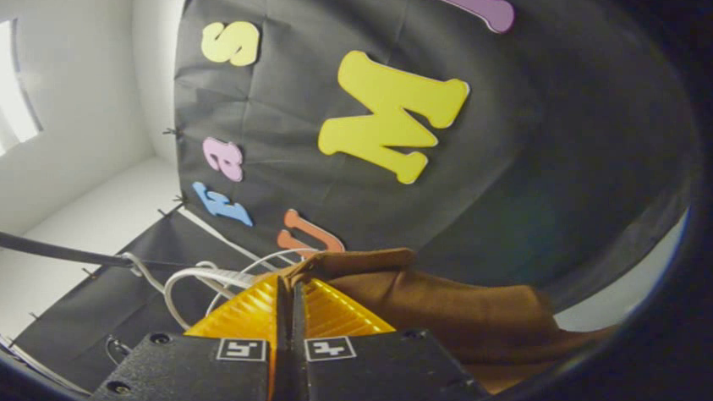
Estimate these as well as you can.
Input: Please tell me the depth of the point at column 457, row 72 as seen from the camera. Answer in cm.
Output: Somewhere near 39.7cm.
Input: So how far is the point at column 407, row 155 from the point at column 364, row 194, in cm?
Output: I'd say 19.6cm.
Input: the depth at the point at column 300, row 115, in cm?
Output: Around 60.8cm.
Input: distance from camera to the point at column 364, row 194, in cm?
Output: Roughly 72.9cm from the viewpoint.
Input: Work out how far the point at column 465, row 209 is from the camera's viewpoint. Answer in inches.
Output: 25.0in from the camera.
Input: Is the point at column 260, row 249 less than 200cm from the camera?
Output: yes
